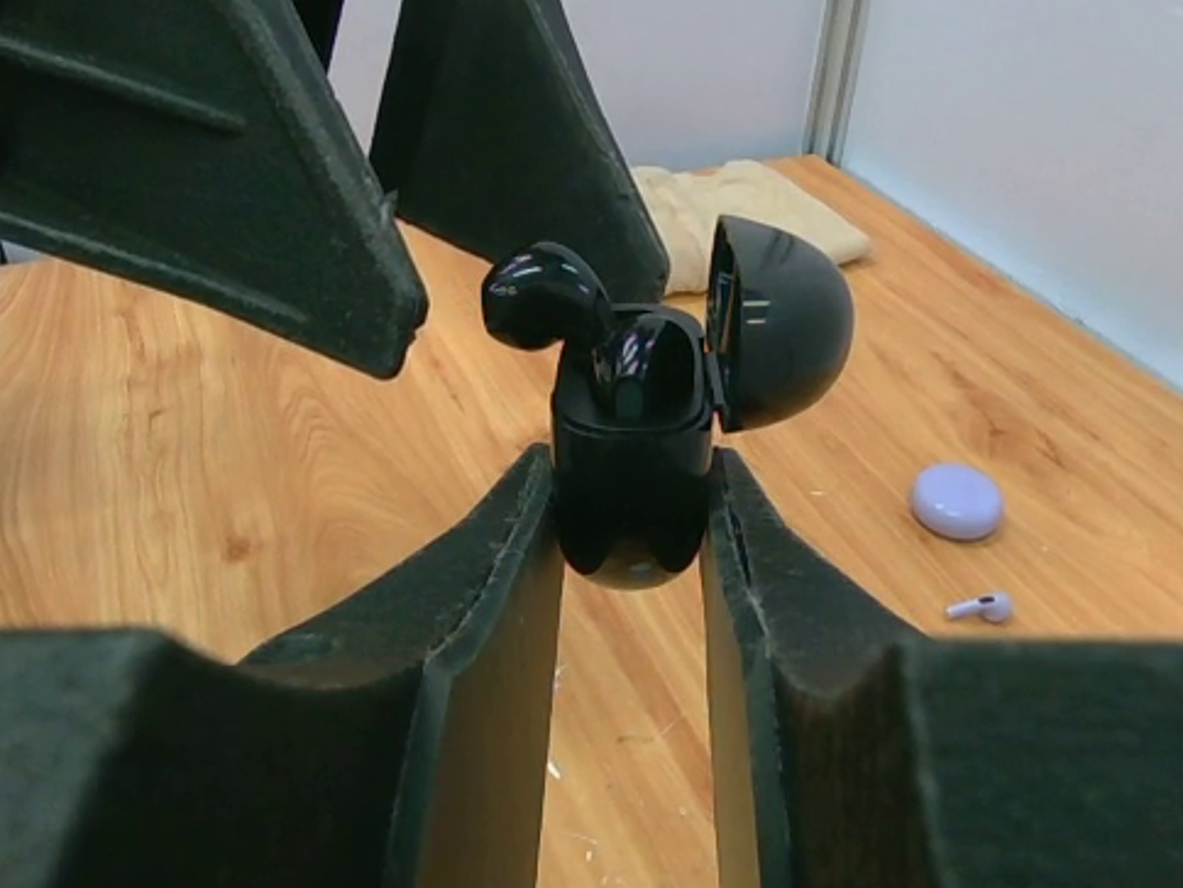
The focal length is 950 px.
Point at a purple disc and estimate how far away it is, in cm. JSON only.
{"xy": [959, 500], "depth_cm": 51.2}
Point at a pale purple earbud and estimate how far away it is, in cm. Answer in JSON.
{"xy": [991, 607], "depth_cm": 46.2}
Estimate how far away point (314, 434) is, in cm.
54.2
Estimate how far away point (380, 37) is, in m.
0.734
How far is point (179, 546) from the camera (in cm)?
46.4
